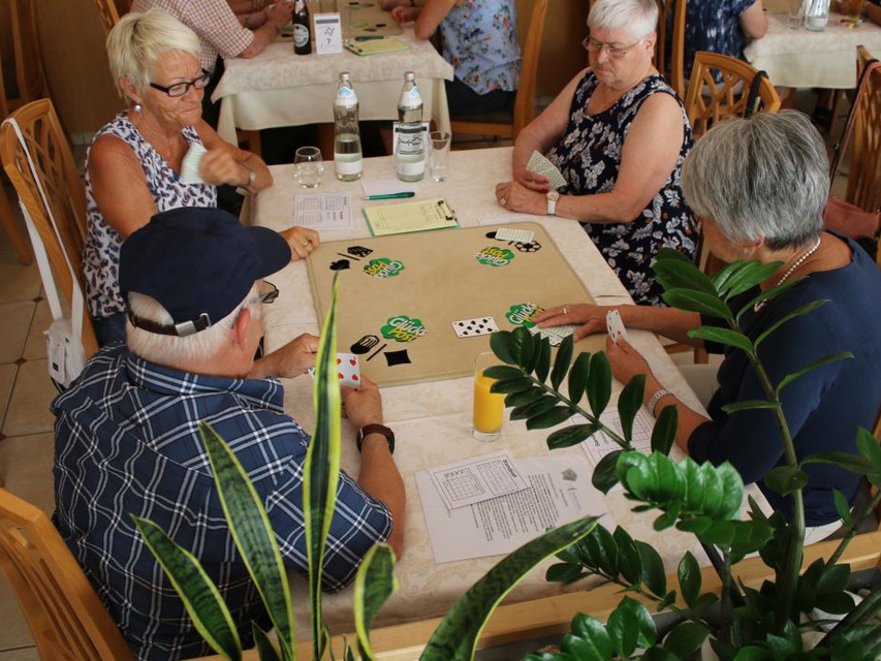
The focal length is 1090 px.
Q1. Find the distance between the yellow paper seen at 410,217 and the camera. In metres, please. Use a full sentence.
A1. The yellow paper seen at 410,217 sits 2.29 metres from the camera.

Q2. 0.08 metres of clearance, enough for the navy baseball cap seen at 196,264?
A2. no

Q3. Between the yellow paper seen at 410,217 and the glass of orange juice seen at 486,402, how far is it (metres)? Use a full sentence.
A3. Going straight from the glass of orange juice seen at 486,402 to the yellow paper seen at 410,217 covers 0.75 metres.

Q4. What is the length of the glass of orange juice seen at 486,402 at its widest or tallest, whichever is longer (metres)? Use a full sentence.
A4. Tip to tip, the glass of orange juice seen at 486,402 measures about 0.14 metres.

